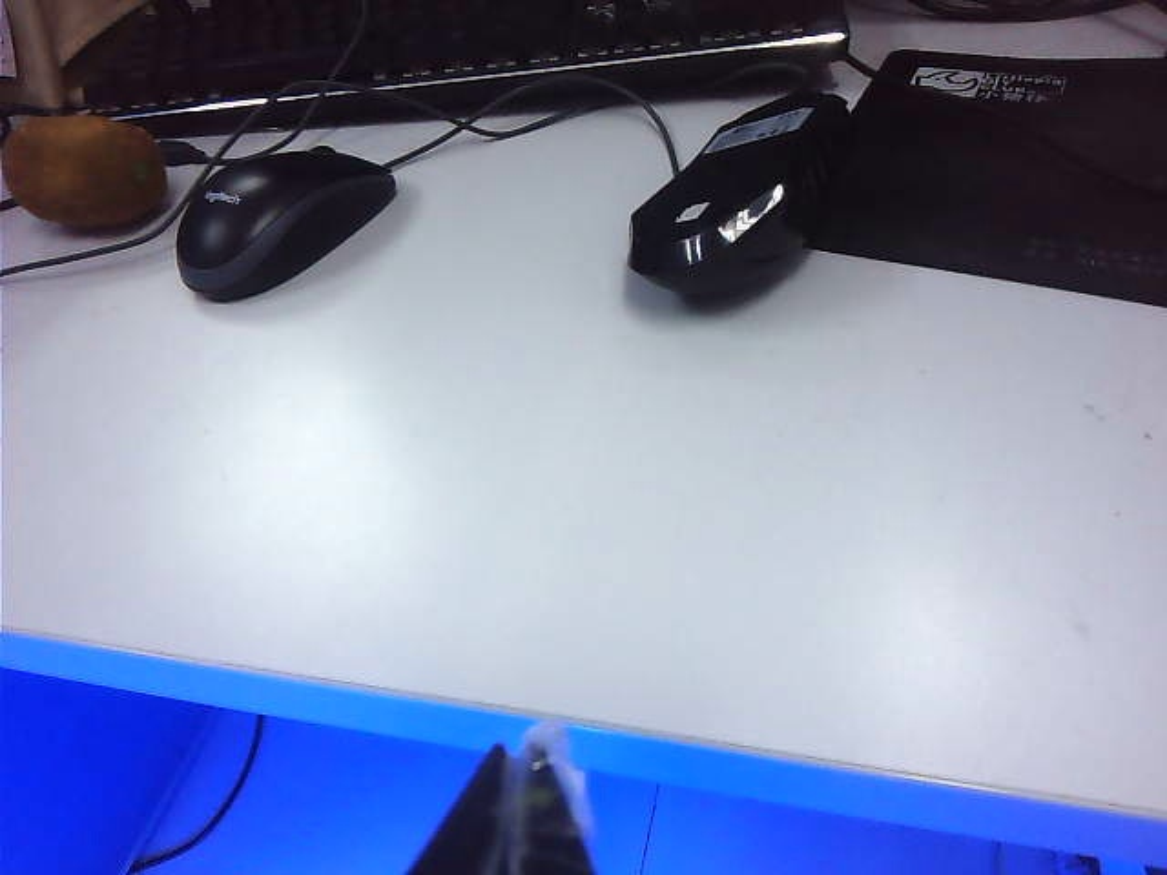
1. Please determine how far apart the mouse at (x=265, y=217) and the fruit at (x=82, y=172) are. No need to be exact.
about 11 centimetres
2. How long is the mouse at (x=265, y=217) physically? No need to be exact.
about 10 centimetres
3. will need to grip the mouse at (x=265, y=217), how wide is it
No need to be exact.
about 5 centimetres
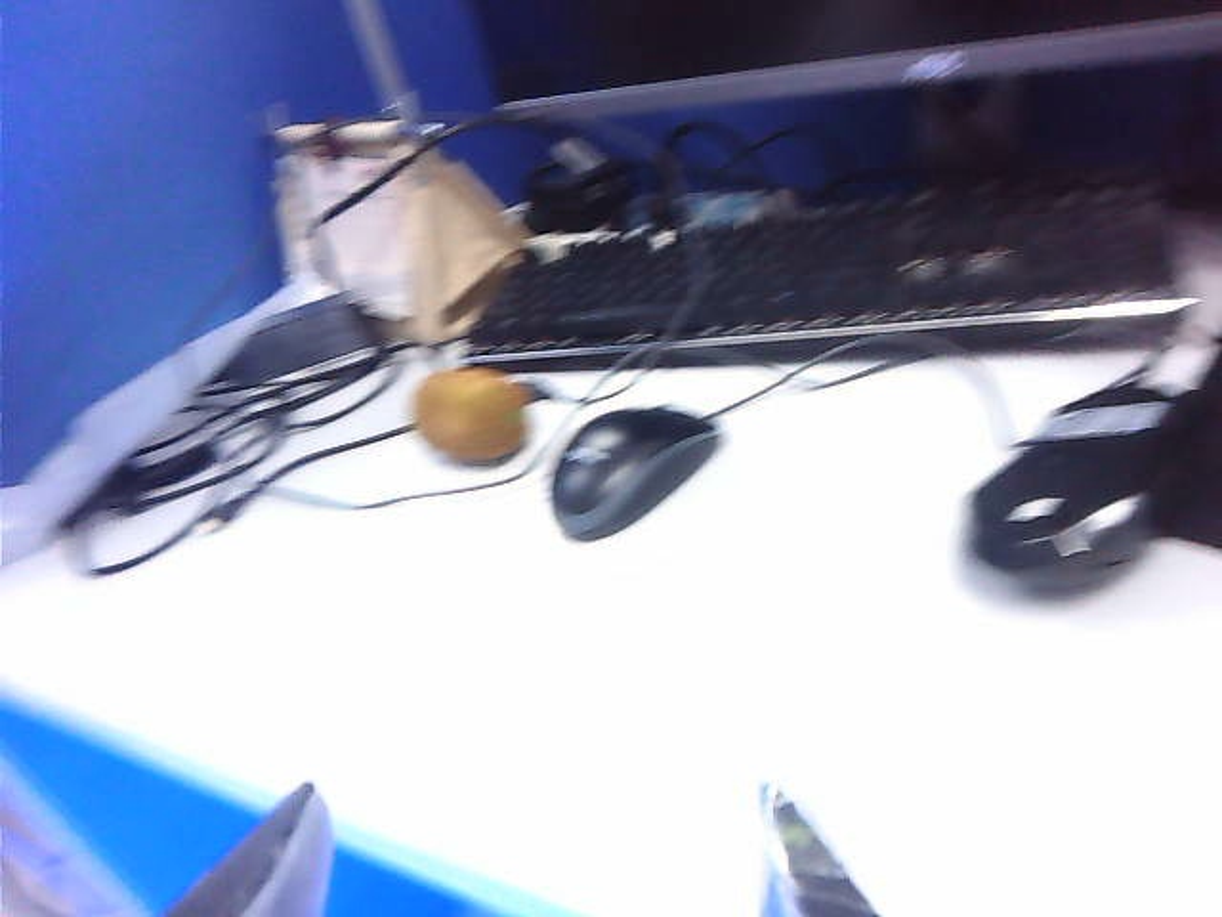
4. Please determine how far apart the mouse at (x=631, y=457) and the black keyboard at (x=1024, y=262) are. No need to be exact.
about 25 centimetres
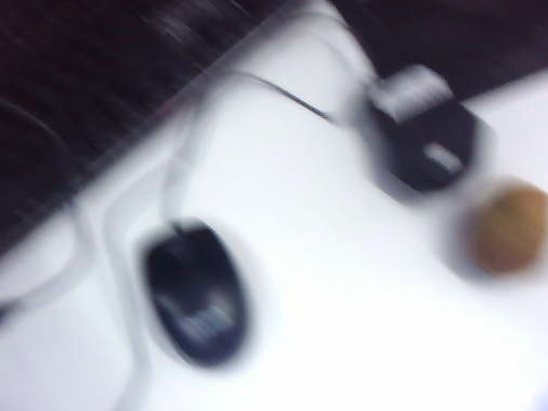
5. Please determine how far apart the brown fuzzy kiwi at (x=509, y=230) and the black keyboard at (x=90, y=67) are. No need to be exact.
about 32 centimetres
